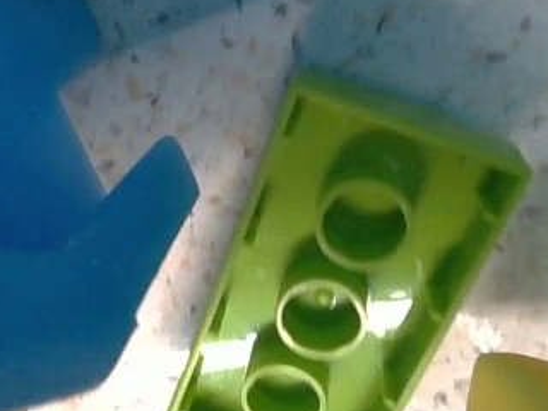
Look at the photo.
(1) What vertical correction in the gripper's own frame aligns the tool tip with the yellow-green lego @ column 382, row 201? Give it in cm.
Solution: up: 2.4 cm
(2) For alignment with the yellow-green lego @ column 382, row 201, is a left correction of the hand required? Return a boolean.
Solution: false
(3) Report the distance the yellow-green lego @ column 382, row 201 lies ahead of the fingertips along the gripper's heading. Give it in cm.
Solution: 1.1 cm
